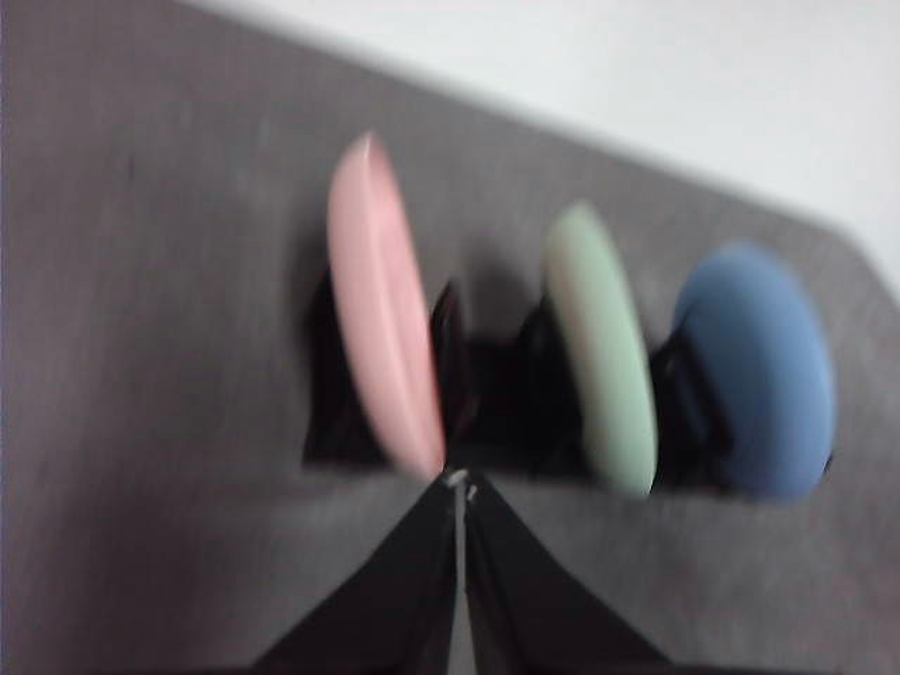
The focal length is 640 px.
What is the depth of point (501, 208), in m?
0.643
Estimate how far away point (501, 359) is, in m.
0.500
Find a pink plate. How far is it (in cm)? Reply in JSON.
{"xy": [380, 296], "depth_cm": 27.3}
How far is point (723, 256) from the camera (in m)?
0.470
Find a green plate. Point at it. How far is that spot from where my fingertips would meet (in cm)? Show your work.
Where the fingertips would meet: at (466, 491), depth ~ 12.3 cm
Green plate: at (585, 280), depth ~ 35.9 cm
Ahead = object depth - fingertip depth = 35.9 - 12.3 = 23.6 cm
Right of the fingertips ~ 6.9 cm
Down from the fingertips ~ -6.2 cm
Distance = sqrt(ahead**2 + right**2 + down**2) = sqrt(23.6**2 + 6.9**2 + (-6.2)**2) = 25.4 cm
